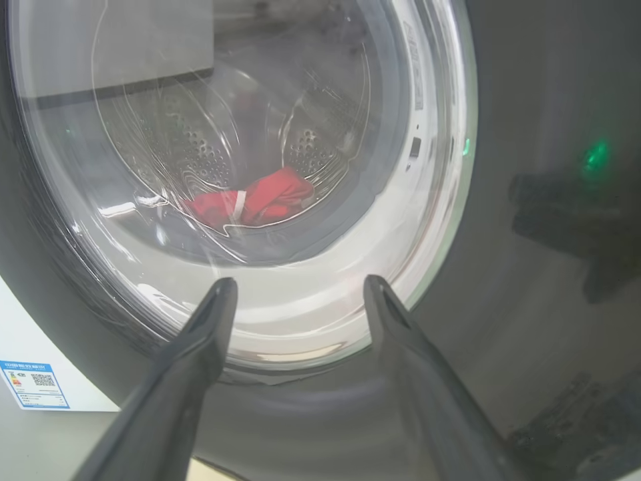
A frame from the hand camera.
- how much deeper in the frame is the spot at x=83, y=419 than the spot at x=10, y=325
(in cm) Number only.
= 12.1
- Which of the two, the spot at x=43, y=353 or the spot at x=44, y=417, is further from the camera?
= spot at x=44, y=417
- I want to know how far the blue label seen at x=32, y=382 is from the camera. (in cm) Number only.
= 40.5
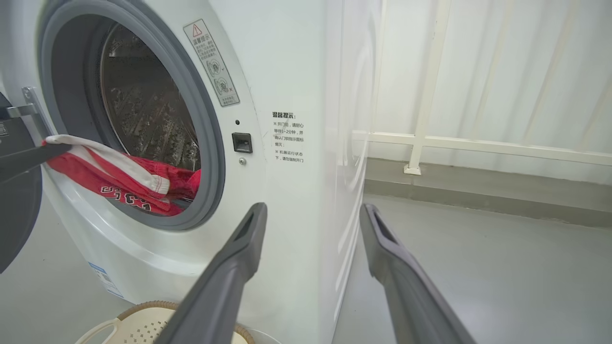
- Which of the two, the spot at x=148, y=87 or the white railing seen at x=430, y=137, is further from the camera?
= white railing seen at x=430, y=137
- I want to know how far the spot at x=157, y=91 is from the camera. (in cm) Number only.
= 56.9
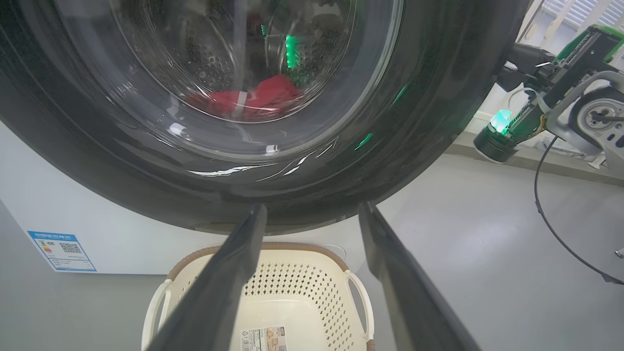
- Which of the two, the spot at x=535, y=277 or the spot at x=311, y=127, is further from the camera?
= spot at x=535, y=277
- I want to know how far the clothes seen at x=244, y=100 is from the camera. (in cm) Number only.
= 34.1
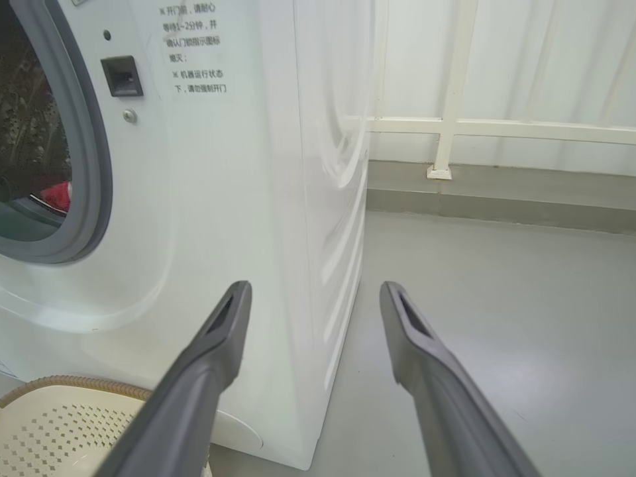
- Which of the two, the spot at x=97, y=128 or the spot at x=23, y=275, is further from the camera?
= spot at x=23, y=275
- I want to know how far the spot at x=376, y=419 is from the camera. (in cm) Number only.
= 46.0
